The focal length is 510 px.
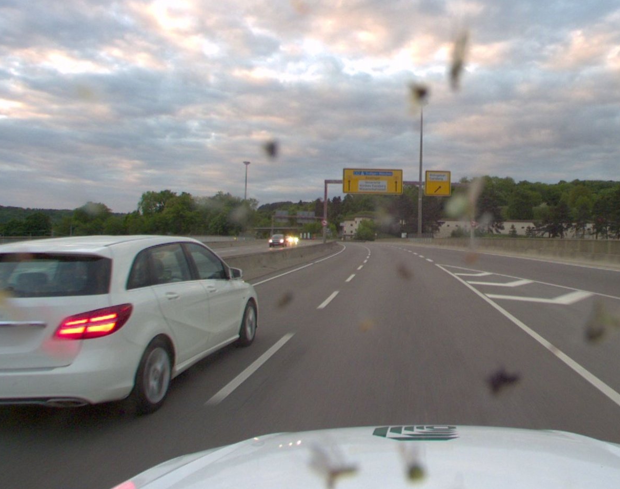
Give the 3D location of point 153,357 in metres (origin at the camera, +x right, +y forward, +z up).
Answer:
(-1.30, 4.84, -0.98)

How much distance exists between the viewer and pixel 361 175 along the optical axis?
4892cm

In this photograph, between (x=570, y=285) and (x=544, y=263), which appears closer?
(x=570, y=285)

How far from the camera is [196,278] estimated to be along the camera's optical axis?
598 cm

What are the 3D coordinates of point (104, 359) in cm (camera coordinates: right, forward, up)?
(-145, 417, -83)

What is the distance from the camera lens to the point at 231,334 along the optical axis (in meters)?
6.89

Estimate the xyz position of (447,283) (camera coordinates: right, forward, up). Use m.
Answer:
(4.18, 14.81, -1.18)

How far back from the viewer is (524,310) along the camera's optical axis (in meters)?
9.35

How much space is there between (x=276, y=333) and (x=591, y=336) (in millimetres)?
4798

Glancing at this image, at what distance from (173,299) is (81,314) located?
1290mm

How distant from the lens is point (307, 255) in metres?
34.3

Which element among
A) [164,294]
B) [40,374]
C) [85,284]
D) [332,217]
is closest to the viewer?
[40,374]

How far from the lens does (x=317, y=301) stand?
1205 cm

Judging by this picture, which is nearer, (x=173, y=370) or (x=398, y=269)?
(x=173, y=370)

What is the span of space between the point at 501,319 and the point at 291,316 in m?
3.96

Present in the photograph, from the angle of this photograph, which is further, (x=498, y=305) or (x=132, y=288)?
(x=498, y=305)

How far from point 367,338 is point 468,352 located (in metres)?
1.67

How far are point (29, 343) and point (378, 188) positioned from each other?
152 feet

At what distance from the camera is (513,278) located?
52.4 feet

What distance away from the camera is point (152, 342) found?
4.77 metres

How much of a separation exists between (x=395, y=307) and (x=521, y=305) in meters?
2.68

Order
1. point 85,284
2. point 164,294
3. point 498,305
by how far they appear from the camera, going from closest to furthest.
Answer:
point 85,284
point 164,294
point 498,305

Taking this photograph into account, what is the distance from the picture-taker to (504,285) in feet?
45.5
